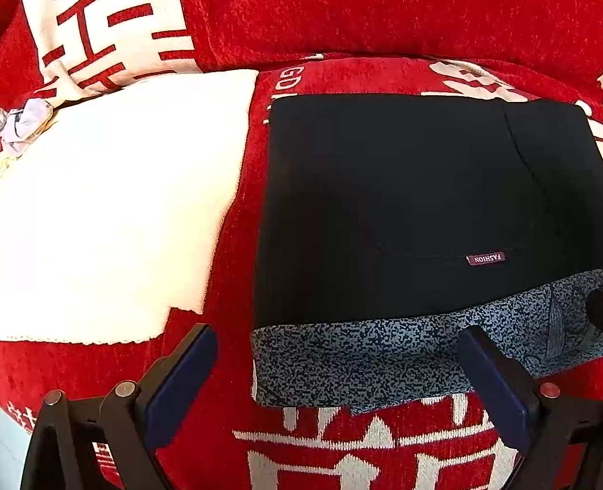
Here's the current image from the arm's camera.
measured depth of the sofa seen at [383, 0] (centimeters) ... 24.7
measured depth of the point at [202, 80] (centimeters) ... 33.8
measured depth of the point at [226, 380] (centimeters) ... 18.1
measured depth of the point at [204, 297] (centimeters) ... 20.9
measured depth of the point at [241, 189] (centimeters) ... 24.7
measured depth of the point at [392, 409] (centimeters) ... 15.4
